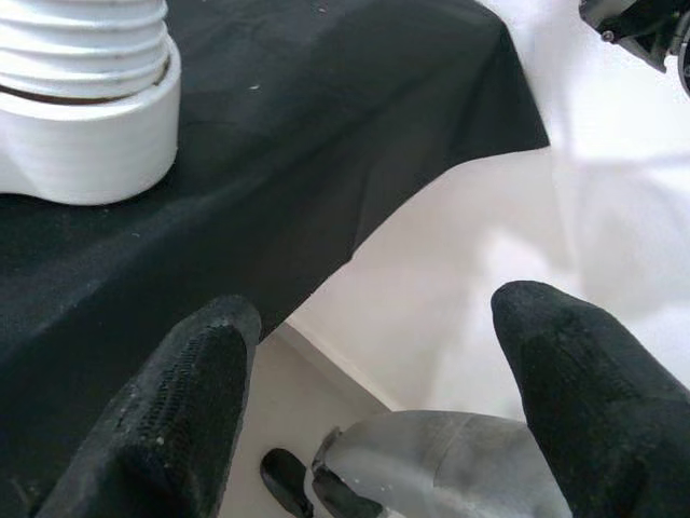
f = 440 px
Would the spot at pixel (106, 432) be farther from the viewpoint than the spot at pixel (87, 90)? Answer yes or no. No
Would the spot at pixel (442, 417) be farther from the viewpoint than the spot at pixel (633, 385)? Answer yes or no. Yes
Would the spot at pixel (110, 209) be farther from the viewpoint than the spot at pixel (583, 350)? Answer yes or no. Yes
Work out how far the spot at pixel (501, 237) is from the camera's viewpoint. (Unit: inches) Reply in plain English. The spot at pixel (501, 237) sits 18.6 in from the camera.
